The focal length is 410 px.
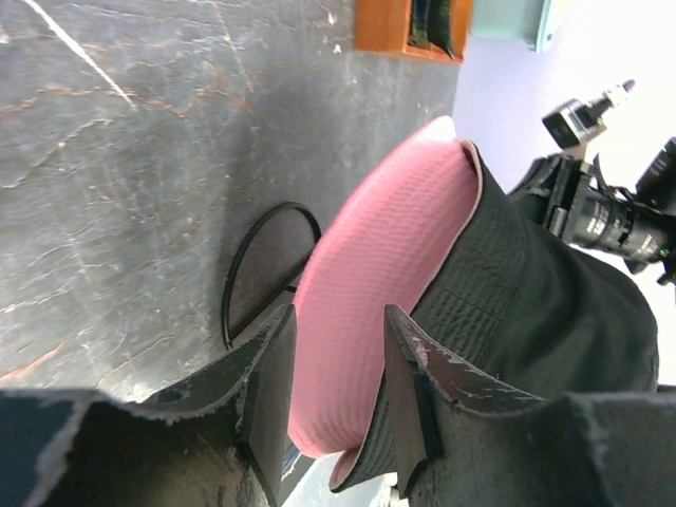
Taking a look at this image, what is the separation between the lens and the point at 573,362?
22.0 centimetres

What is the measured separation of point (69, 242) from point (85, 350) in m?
0.055

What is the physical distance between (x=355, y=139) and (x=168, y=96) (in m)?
0.239

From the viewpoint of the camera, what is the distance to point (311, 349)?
22.8 centimetres

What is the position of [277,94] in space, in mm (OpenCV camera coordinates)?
(-47, -111, 288)

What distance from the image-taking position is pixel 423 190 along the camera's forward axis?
0.748 ft

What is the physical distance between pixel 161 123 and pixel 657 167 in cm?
41.6

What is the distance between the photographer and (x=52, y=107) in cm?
16.1

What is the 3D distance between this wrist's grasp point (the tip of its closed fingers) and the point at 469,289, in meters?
0.085

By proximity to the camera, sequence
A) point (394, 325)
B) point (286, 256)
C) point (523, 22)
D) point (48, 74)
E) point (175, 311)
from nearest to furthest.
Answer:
point (394, 325) → point (48, 74) → point (175, 311) → point (286, 256) → point (523, 22)

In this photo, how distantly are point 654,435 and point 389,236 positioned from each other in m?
0.194

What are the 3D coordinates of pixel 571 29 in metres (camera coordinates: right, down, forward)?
(0.395, -0.389, 0.709)

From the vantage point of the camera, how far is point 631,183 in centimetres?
72.1

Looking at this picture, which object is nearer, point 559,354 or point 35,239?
point 35,239

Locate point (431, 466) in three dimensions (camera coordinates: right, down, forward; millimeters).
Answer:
(15, 36, 68)

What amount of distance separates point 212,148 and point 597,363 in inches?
9.81

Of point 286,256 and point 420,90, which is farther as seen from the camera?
point 420,90

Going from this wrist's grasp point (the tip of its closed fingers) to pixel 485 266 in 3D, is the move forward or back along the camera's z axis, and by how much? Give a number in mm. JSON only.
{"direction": "forward", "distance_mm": 58}

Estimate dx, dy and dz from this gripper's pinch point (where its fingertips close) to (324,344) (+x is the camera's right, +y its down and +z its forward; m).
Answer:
(-0.009, 0.032, 0.078)

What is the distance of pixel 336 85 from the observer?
361 millimetres

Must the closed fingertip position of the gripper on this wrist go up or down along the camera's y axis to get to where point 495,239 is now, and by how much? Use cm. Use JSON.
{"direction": "up", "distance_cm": 2.6}

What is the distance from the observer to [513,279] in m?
0.214

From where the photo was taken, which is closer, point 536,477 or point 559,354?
point 536,477

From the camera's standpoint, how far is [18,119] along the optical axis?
5.96 inches

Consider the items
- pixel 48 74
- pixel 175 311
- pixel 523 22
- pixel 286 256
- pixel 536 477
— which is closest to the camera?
pixel 536 477

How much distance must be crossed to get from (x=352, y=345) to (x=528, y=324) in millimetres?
95

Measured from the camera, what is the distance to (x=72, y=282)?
184mm
